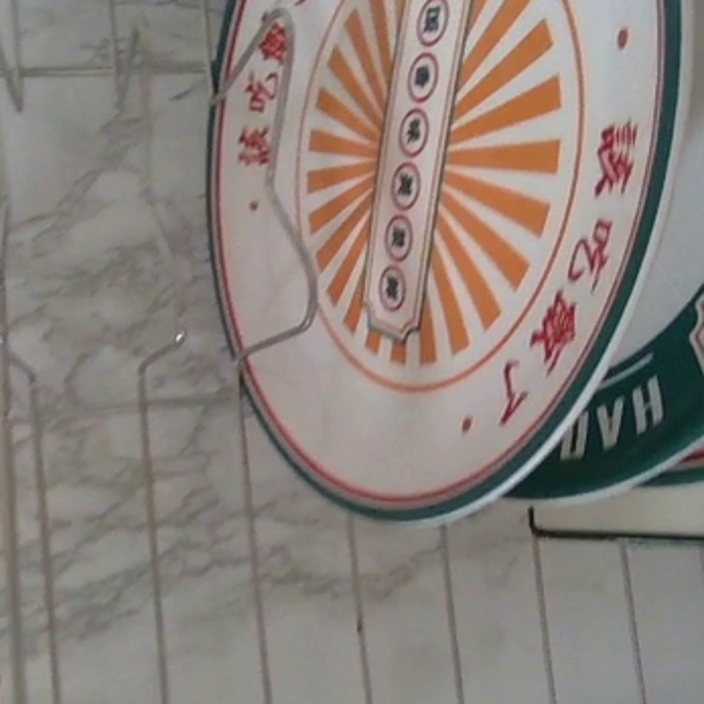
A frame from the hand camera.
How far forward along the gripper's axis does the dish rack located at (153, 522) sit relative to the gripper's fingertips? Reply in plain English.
Looking down the gripper's axis, the fingertips are behind the dish rack located at (153, 522) by 5.6 in.

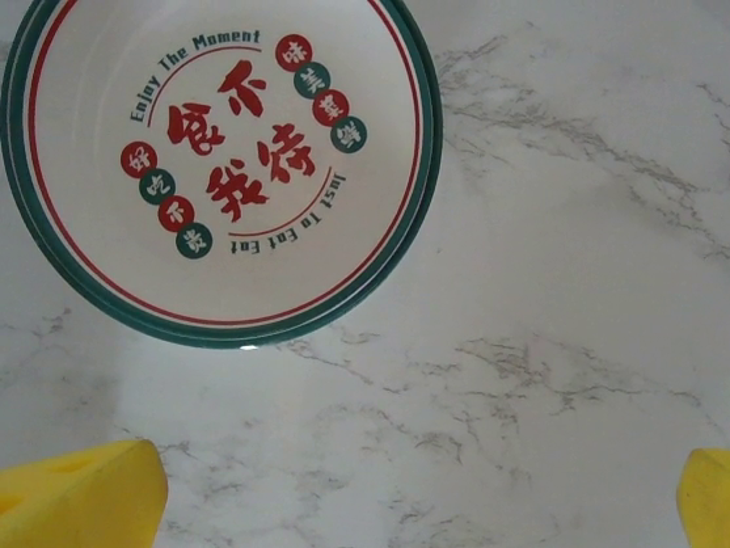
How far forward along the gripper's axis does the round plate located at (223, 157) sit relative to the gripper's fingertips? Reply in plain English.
Looking down the gripper's axis, the fingertips are behind the round plate located at (223, 157) by 6.5 in.

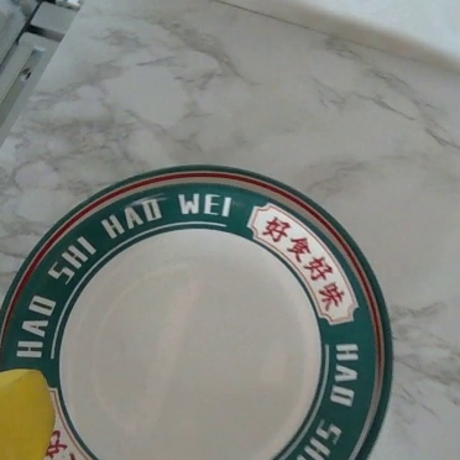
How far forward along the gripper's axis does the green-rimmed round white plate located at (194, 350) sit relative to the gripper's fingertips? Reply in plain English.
Looking down the gripper's axis, the fingertips are behind the green-rimmed round white plate located at (194, 350) by 4.7 in.

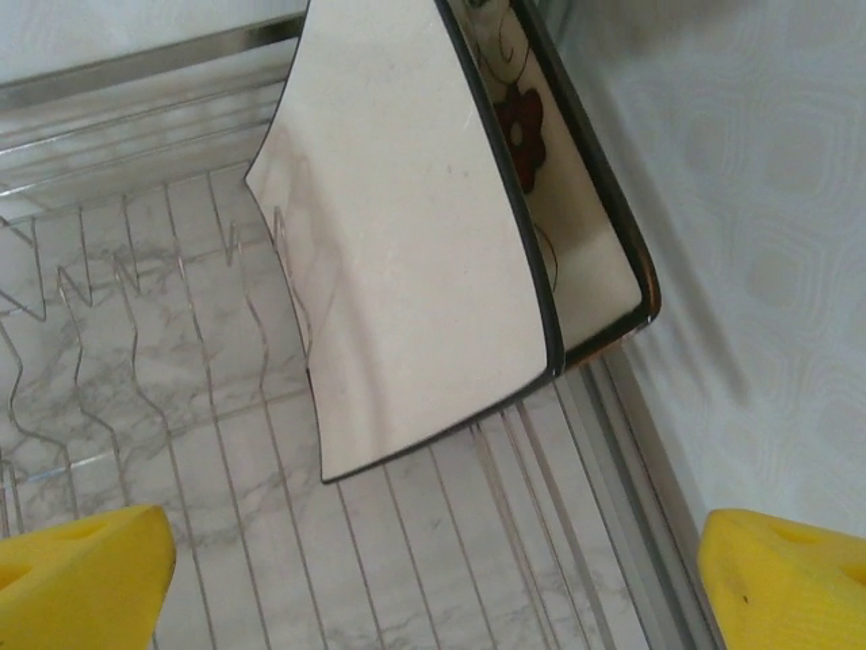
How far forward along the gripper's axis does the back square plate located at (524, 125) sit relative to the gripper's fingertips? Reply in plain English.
Looking down the gripper's axis, the fingertips are behind the back square plate located at (524, 125) by 5.1 in.

